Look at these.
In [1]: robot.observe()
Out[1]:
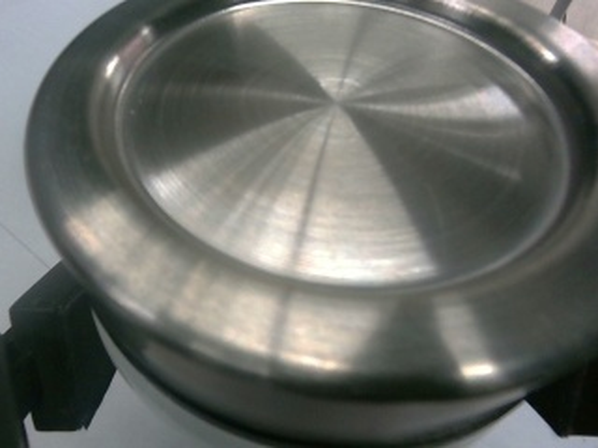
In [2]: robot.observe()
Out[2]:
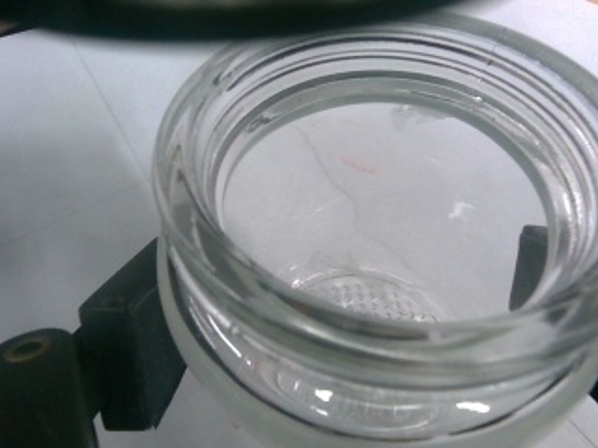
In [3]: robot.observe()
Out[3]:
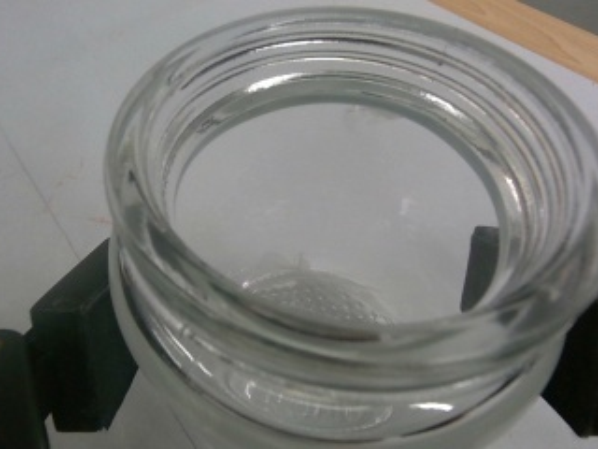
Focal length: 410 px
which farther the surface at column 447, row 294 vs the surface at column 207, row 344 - The surface at column 447, row 294.
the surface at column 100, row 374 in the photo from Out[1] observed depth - 8.1 centimetres.
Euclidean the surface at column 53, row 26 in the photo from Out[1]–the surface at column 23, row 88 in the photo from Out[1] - 8.5 centimetres.
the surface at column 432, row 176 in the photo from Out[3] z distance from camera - 21.2 centimetres.
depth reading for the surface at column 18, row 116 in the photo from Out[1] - 24.1 centimetres.
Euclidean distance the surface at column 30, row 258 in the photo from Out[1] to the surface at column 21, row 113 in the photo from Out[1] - 12.0 centimetres.
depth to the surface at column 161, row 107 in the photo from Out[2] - 30.2 centimetres.
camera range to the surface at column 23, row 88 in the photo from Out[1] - 25.9 centimetres.
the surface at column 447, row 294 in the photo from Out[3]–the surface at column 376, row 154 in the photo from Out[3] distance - 8.1 centimetres.
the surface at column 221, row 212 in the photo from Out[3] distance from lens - 19.2 centimetres.
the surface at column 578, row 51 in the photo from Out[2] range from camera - 29.6 centimetres.
